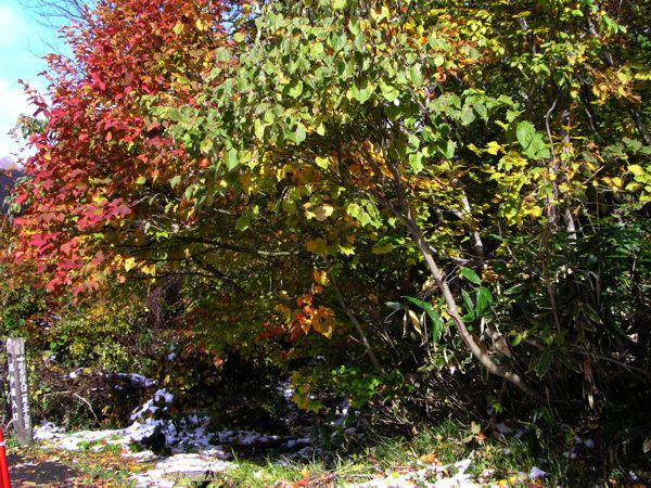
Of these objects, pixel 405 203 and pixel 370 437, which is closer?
pixel 405 203

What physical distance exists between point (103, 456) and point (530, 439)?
5.37 metres

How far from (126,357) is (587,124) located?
7749 millimetres

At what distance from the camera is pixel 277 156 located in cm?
406

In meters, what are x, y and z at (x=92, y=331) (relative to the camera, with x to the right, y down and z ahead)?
(-3.84, 1.44, 10.23)

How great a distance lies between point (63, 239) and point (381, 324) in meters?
2.84

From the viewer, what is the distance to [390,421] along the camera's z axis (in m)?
5.75

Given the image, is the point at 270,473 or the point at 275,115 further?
the point at 270,473

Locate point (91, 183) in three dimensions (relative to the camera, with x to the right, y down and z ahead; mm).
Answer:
(-1811, -466, 4805)

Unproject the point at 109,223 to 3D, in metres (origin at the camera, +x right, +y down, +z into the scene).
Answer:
(-1.63, -0.15, 4.68)

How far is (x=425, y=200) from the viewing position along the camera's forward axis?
5484mm

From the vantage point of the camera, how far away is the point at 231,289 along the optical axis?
660 cm

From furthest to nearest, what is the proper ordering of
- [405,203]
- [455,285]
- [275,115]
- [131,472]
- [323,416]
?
[323,416] → [131,472] → [455,285] → [405,203] → [275,115]

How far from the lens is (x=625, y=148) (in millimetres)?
4449

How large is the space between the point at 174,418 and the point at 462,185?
17.6ft

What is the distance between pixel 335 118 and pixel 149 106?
1.46 meters

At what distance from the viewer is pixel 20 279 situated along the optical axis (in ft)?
31.4

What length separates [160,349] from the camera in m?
9.73

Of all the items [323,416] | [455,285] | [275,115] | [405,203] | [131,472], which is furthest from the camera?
[323,416]

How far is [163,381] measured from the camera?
8.93 m

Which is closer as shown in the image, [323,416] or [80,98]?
[80,98]

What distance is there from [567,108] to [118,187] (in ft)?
13.2

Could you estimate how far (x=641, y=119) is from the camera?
5812mm
